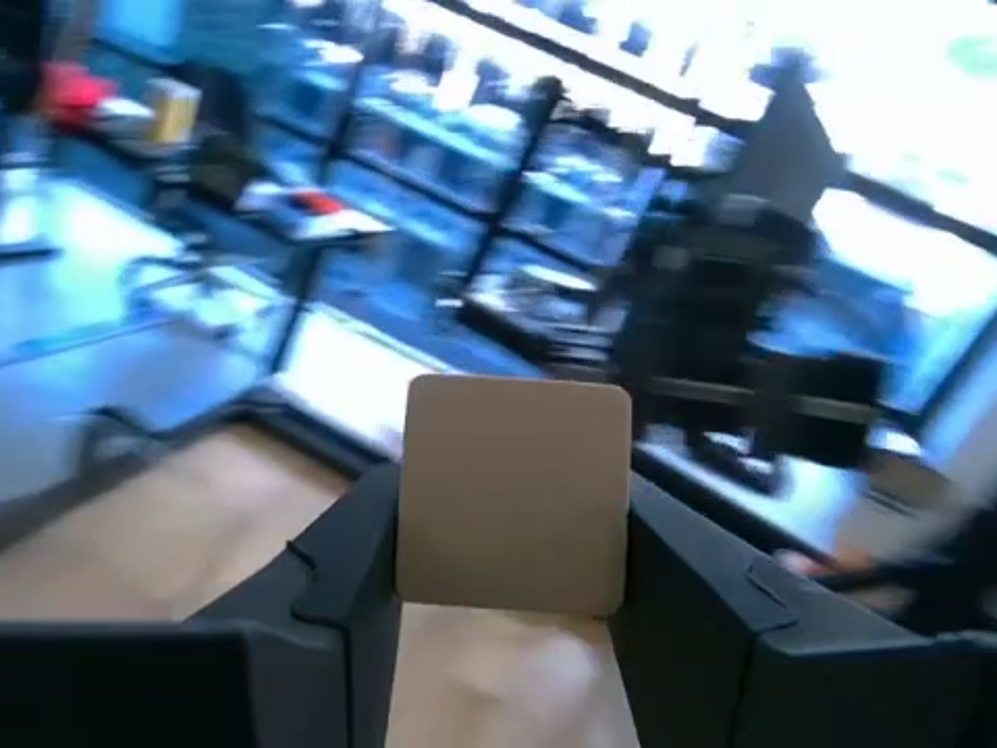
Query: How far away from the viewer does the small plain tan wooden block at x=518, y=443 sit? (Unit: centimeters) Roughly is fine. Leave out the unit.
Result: 9
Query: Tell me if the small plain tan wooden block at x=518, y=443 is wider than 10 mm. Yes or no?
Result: yes
